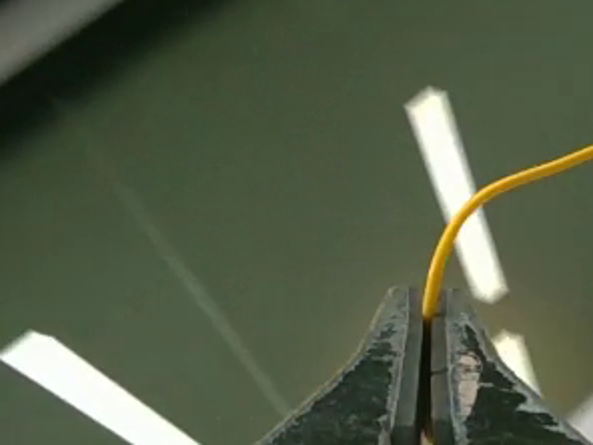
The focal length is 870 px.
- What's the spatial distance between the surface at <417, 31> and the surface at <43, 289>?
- 56.4 centimeters
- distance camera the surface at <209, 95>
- 116.9 centimeters
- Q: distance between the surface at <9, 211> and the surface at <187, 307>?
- 29.5 centimeters
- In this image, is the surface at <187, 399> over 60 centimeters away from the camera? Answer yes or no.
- Yes
